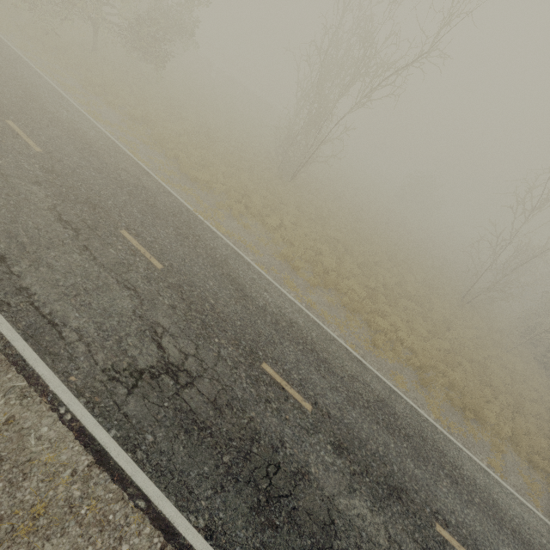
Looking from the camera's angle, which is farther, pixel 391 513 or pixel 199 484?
pixel 391 513

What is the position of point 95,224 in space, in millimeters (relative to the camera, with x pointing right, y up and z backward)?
(-5248, 1472, -8055)

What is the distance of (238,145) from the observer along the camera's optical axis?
69.4 feet

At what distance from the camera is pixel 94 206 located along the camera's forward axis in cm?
855

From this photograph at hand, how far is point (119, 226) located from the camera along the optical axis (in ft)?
27.8

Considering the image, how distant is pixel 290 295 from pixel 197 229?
4.46 meters

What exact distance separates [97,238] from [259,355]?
18.5 ft

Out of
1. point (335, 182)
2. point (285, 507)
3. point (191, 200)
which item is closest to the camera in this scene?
point (285, 507)

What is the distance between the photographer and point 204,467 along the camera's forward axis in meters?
5.28

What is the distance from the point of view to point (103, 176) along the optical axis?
388 inches

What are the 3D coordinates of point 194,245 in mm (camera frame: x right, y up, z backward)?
(-2872, 1060, -9828)

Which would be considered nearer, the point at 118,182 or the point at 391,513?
the point at 391,513

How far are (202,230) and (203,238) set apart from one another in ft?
1.70

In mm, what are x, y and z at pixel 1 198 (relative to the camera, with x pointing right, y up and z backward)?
(-7053, 1982, -7086)

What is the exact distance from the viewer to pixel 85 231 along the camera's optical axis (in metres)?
7.69

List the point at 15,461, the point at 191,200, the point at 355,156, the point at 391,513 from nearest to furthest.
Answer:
the point at 15,461 → the point at 391,513 → the point at 191,200 → the point at 355,156

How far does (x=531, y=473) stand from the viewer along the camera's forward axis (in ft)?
36.7

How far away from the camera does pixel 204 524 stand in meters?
4.73

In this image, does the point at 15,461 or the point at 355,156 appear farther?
the point at 355,156
